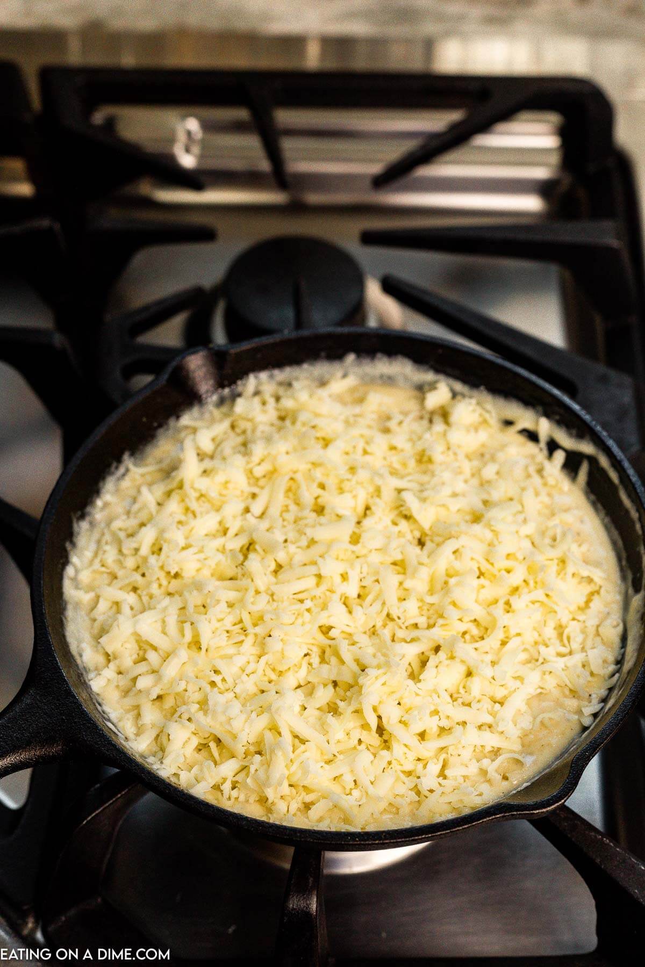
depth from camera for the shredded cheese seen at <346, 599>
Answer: approx. 60.6 cm
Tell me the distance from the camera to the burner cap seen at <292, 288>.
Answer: approx. 73.7 cm
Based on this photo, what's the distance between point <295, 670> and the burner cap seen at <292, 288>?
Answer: approx. 23.5 cm
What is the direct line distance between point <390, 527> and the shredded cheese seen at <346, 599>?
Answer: approx. 4.4 cm
